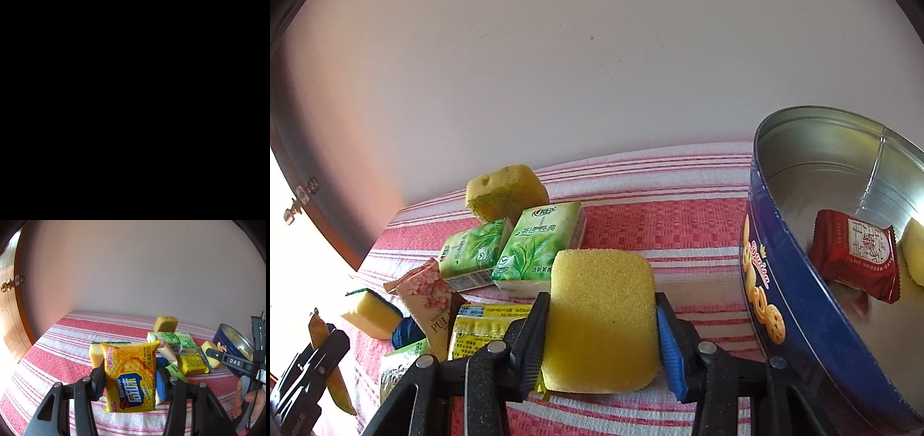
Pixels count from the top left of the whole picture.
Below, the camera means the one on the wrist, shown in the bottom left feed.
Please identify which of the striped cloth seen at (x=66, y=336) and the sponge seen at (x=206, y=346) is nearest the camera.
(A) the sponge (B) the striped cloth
(A)
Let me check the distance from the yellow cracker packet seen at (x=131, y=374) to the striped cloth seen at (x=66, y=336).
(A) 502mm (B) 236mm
(B)
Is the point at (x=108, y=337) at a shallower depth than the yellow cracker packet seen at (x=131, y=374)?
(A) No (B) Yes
(A)
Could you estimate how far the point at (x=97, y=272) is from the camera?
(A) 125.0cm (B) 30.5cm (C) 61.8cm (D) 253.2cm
(B)
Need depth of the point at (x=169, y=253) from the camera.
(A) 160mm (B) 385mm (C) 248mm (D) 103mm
(C)
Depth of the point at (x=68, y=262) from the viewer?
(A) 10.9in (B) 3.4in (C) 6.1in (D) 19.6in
(A)
